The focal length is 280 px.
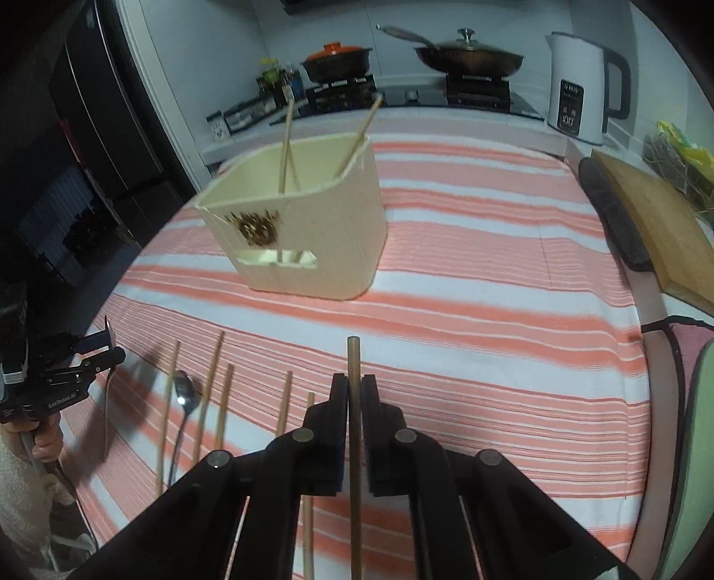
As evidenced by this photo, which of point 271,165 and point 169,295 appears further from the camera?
point 169,295

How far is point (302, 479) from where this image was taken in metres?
0.063

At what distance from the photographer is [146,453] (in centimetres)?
20.6

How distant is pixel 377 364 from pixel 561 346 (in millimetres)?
170

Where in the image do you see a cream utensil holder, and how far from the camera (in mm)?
(321, 232), 210 mm

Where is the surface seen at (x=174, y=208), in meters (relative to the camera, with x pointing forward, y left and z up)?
(0.914, 0.739, 0.415)

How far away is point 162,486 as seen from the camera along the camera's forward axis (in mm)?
183

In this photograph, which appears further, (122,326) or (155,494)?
(122,326)

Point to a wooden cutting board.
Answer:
(661, 232)

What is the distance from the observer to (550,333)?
0.202 metres

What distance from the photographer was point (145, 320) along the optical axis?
0.328 meters

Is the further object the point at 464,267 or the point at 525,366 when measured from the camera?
the point at 464,267

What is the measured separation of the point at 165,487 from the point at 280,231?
276 mm

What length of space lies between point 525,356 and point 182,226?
0.606m

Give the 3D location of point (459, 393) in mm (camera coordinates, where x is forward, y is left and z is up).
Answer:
(198, -84, -66)

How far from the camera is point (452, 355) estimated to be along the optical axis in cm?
21.8

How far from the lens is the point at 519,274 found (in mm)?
247

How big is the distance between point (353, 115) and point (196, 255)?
458 millimetres

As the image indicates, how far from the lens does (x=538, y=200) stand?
1.023 ft
